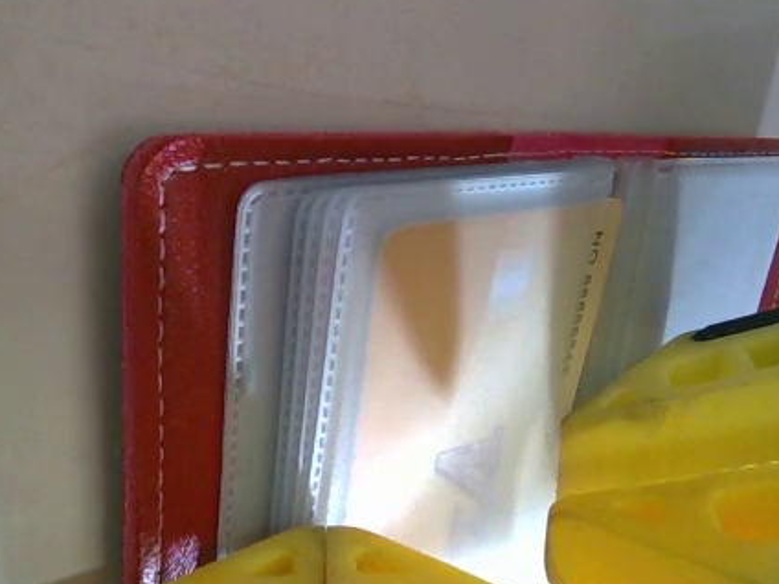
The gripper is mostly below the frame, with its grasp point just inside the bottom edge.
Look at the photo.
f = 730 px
> How much further along its pointing direction must the tool tip go to reach the level of the top pocket at <478, 335>? Report lengths in inches. Number only.
0.8
> The gripper should point straight at the top pocket at <478, 335>. How far must it move in each in-plane direction? Report lengths in inches.
right by 0.9, up by 0.9
